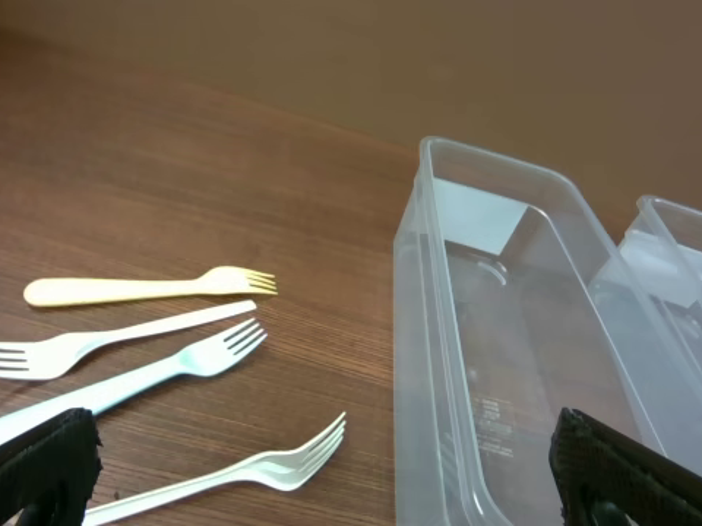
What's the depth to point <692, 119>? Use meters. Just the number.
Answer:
0.553
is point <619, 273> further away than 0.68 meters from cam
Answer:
nope
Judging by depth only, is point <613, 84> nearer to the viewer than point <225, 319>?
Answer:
nope
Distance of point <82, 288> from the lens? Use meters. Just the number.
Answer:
0.295
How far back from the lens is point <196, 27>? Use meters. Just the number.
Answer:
0.558
